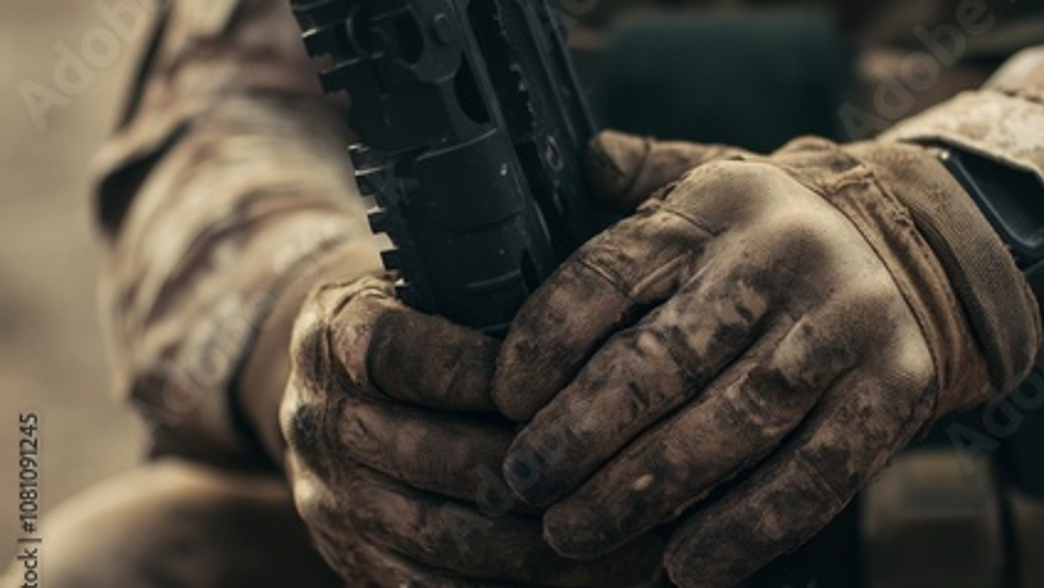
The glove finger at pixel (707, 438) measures 1.0 inches across.
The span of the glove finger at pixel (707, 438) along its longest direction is 4.7 inches.
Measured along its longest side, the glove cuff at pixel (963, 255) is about 3.5 inches.
